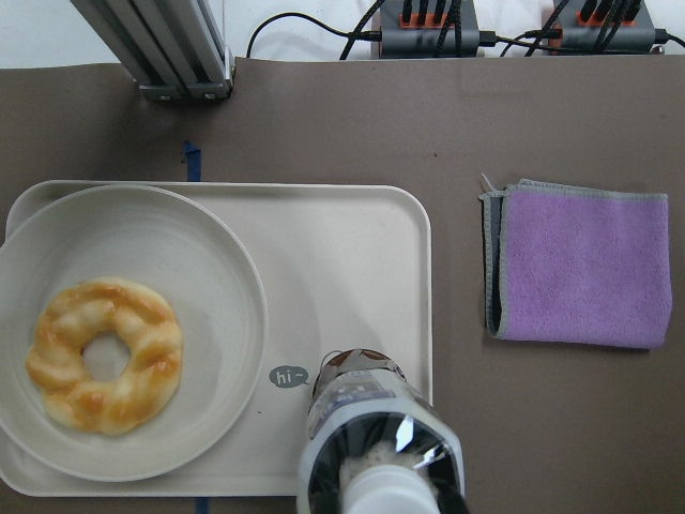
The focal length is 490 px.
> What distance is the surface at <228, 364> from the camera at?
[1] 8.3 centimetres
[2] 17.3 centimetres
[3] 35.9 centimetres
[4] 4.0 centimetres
3
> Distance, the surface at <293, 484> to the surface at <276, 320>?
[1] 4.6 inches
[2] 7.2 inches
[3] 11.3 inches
1
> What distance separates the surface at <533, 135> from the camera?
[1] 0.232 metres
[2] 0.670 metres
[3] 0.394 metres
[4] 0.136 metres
3
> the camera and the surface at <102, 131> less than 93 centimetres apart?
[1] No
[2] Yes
2
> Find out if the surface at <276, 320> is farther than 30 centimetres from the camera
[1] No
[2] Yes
2
